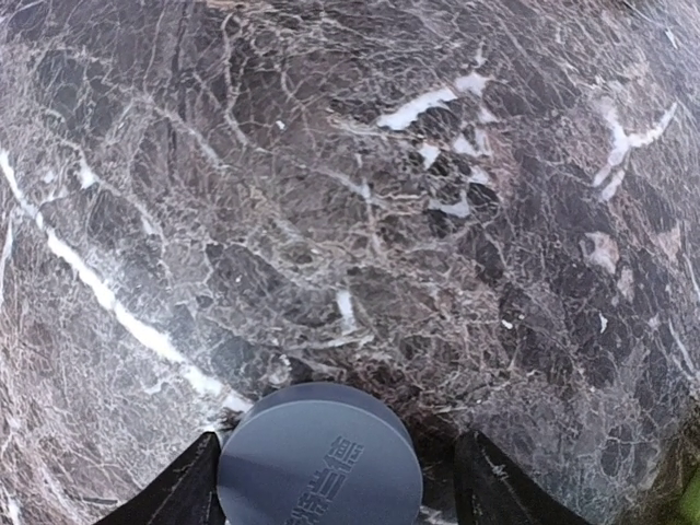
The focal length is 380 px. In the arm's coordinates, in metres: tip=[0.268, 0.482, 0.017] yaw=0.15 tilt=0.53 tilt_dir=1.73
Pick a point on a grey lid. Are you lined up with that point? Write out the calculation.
Grey lid: pixel (319, 454)
Spot straight below the gripper: (341, 453)
Gap right in the image ≈ -0.005 m
Gap up in the image ≈ 0.007 m
Image right, in the arm's axes = (cos(yaw), sin(yaw)) = (cos(0.15), sin(0.15)) = (0.989, 0.149)
Image up, in the arm's axes = (-sin(yaw), cos(yaw)) = (-0.149, 0.989)
Move = gap right × image right + gap up × image up = -0.005 × (0.989, 0.149) + 0.007 × (-0.149, 0.989) = (-0.006, 0.006) m
Target = tip + move = (0.268, 0.482) + (-0.006, 0.006) = (0.262, 0.488) m
Distance to move = √((-0.006)² + 0.006²) = 0.008 m
Lined up (within 0.02 m)? 0.008 < 0.02, so yes
